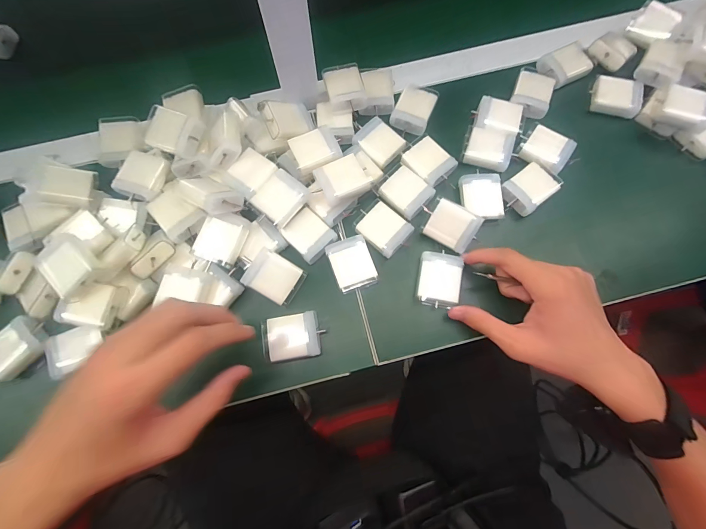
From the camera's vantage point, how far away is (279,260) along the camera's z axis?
0.333 meters

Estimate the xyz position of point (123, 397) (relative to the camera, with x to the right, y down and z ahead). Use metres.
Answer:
(-0.136, 0.079, 0.203)

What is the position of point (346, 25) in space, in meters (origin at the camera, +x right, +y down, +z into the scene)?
(-0.022, -0.769, 1.105)

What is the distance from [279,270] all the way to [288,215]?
5.6 centimetres

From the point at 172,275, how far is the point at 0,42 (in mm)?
425

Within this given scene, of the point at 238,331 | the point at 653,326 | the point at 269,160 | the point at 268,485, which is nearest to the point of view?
the point at 238,331

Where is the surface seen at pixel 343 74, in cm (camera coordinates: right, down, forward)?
(-1.0, -21.2, 38.3)

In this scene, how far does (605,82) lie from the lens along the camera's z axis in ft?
1.291

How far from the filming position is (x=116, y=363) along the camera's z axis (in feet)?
0.700

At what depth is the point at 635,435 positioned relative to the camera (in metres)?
0.287

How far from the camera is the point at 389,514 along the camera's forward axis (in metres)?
0.390

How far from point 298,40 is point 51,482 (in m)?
0.390

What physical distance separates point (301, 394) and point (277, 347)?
718 millimetres

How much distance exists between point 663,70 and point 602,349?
33.5 centimetres

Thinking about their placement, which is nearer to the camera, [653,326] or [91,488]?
[91,488]

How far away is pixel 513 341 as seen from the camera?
299 millimetres

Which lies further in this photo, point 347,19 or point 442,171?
point 347,19

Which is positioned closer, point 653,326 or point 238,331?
point 238,331

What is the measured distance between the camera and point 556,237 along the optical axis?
36.6 centimetres

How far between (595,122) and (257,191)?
1.283 feet

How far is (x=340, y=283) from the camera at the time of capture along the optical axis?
0.338m

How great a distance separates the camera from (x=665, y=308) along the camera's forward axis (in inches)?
35.93

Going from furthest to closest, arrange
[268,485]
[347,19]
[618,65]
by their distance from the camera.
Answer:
[347,19], [268,485], [618,65]
